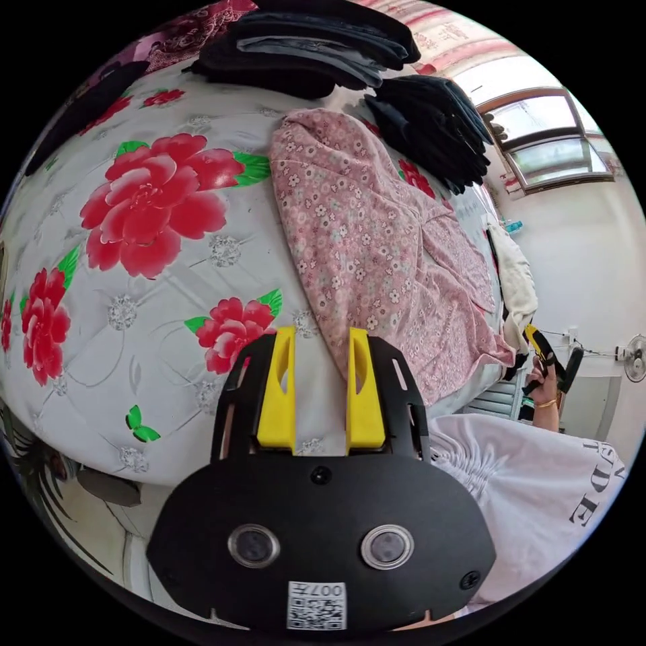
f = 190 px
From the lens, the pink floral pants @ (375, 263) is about 0.231 metres away.
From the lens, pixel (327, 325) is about 0.211 metres away.
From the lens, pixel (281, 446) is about 0.061 metres away.
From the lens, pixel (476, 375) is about 0.467 metres away.
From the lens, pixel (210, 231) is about 0.159 metres away.
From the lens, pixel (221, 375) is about 0.160 metres away.
